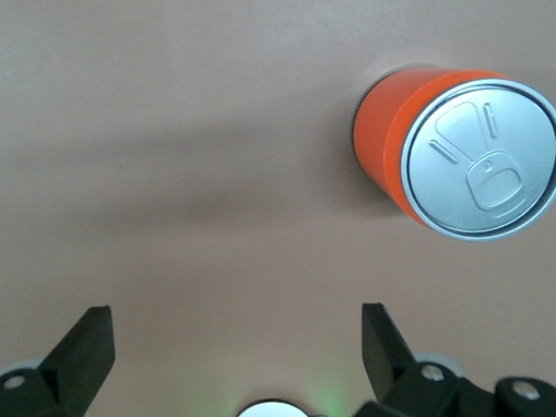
### What distance lies between the grey lid at (485,155) and the tips of the gripper, in mm?
About 341 mm

